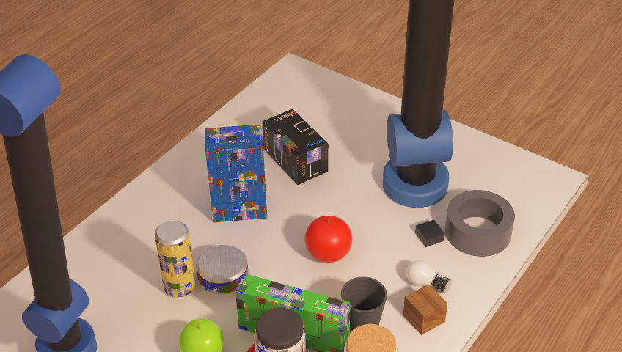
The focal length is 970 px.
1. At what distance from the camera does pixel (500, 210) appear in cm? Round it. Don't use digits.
one hundred sixty-eight centimetres
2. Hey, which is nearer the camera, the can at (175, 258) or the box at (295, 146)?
the can
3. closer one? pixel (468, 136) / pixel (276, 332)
pixel (276, 332)
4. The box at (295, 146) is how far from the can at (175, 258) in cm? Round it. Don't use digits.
thirty-five centimetres
